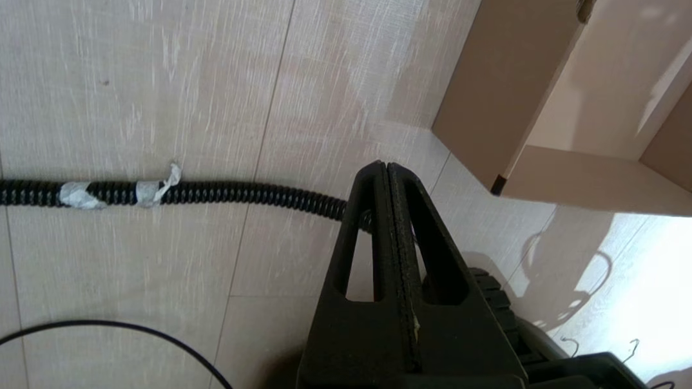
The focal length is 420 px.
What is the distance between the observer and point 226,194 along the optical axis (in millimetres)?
382

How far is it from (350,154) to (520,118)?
0.544 ft

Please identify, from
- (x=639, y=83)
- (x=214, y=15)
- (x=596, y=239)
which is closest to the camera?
(x=214, y=15)

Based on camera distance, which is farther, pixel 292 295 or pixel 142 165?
pixel 292 295

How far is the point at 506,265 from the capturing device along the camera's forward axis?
591mm

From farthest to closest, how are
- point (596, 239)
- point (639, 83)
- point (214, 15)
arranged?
point (596, 239) → point (639, 83) → point (214, 15)

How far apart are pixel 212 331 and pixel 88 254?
0.170 meters

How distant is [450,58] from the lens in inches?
15.16

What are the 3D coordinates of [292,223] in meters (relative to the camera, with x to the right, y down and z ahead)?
(-0.058, 0.031, 0.446)

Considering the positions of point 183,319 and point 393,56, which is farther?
point 183,319

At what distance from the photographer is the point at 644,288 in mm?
745

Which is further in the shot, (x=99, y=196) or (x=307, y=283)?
(x=307, y=283)

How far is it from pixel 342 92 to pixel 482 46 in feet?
0.411

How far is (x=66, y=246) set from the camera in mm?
388

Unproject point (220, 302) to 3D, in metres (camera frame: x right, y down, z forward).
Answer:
(-0.145, 0.122, 0.480)

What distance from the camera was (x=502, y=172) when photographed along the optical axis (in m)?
0.321

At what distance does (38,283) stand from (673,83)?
2.305ft

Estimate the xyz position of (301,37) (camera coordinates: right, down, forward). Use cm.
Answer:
(-3.7, -12.6, 34.0)

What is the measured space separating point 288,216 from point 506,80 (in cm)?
24.3

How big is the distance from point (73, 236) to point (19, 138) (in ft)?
0.331

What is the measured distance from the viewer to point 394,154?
43.1 centimetres

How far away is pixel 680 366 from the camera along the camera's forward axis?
3.305ft

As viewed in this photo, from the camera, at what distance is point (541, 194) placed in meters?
0.345
